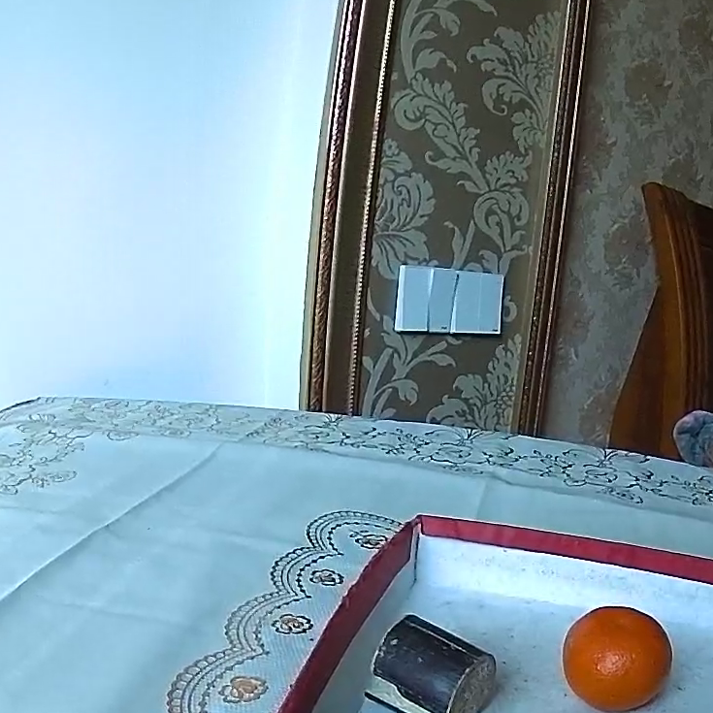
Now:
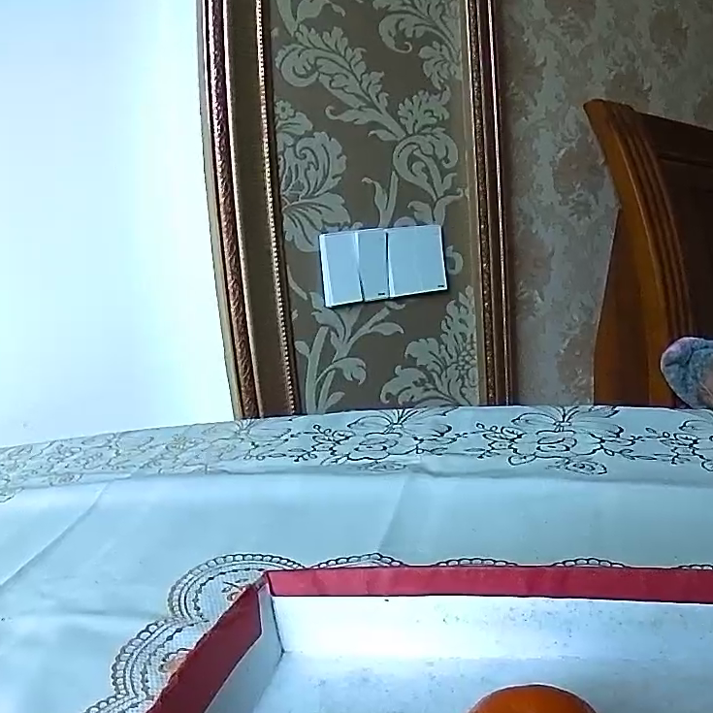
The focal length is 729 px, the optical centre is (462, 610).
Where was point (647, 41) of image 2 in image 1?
[707, 134]
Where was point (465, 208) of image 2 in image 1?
[526, 263]
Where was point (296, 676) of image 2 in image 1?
[426, 597]
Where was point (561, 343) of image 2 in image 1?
[586, 399]
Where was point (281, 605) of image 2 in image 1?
[425, 543]
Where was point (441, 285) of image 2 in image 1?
[495, 329]
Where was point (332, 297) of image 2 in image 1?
[401, 323]
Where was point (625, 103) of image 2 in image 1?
[678, 189]
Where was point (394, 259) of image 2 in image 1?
[459, 299]
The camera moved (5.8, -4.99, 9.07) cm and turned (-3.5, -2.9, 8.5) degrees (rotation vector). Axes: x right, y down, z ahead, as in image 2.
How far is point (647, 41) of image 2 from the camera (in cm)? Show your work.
Match in image 1: (707, 134)
Lens distortion: too large to triangulate
Depth by eye ≈ 96.6 cm
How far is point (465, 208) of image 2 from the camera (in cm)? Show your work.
Match in image 1: (526, 263)
Lens distortion: too large to triangulate
Depth by eye ≈ 84.9 cm
